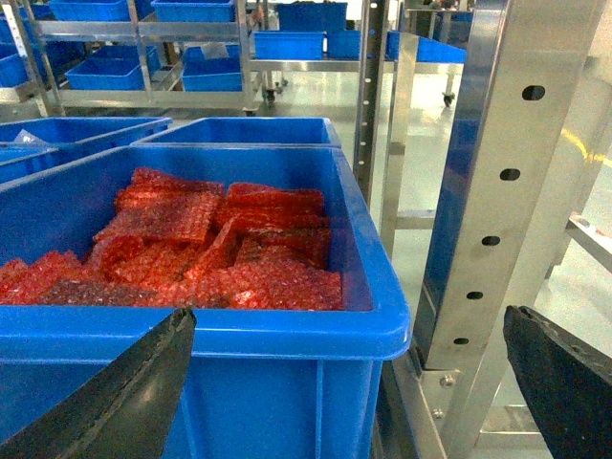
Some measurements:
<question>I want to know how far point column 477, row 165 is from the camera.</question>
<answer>24.0 cm.</answer>
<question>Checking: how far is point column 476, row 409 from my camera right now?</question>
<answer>38.7 cm.</answer>
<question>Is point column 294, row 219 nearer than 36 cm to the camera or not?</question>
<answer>Nope.</answer>
